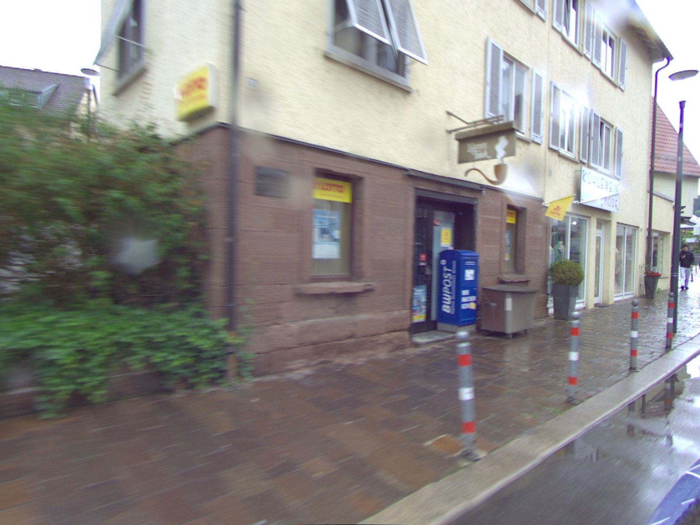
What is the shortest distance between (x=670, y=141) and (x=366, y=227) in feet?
88.4

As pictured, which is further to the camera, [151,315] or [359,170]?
[359,170]

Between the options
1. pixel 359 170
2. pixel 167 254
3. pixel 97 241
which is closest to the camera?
pixel 97 241

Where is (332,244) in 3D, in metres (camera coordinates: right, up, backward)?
(-0.23, 0.23, -5.81)

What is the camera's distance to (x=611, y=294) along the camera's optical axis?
12910 millimetres

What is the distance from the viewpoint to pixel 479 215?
7800 millimetres

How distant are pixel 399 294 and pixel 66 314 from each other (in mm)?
4134

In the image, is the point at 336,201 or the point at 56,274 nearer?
the point at 56,274

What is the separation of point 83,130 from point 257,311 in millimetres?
2468

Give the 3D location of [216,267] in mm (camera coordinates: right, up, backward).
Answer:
(-1354, -47, -4427)

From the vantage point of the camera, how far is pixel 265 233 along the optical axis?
481 centimetres

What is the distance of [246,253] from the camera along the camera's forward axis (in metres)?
4.66

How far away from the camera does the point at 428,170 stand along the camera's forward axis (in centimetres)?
680

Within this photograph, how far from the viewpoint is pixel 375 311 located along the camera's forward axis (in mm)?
6074

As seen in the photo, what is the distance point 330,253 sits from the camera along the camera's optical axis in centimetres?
577

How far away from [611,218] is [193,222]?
12.6 m

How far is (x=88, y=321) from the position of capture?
3728 mm

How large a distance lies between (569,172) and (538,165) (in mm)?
1667

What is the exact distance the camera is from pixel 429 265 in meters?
7.29

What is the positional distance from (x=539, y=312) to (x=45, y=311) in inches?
352

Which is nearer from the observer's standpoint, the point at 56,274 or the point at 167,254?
the point at 56,274

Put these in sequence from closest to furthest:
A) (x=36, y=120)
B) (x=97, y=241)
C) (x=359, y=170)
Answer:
(x=97, y=241) → (x=36, y=120) → (x=359, y=170)

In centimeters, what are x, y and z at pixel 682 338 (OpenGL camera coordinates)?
(589, -129, -769)
